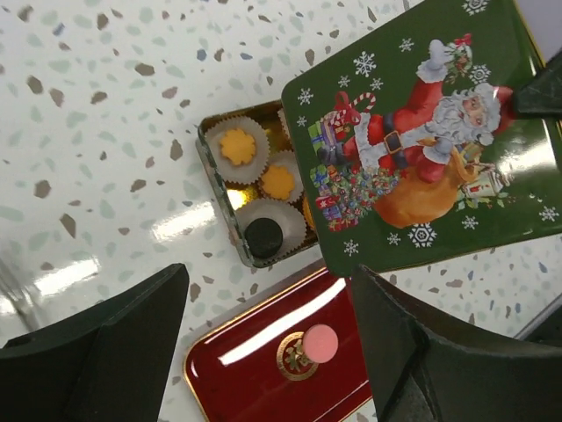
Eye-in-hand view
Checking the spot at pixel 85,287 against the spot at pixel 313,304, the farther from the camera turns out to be the spot at pixel 313,304.
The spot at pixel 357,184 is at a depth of 10 inches.
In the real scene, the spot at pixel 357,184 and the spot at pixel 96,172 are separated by 11 inches, point to point.
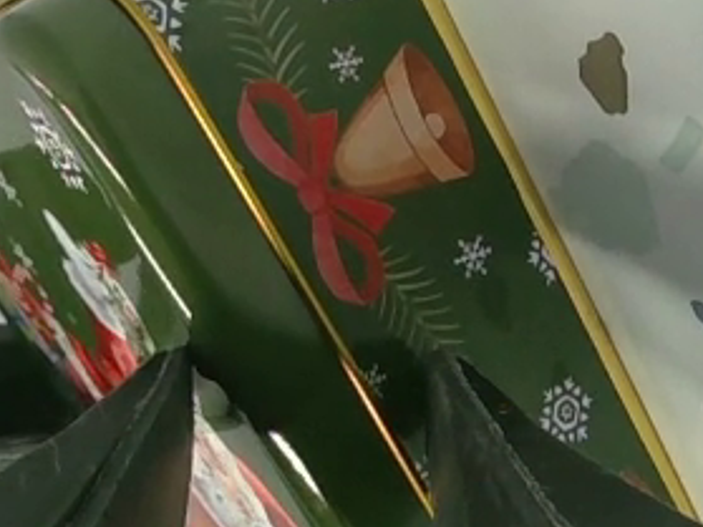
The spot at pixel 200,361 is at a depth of 6 inches.
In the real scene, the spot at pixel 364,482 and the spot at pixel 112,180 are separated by 2 inches, point to point.
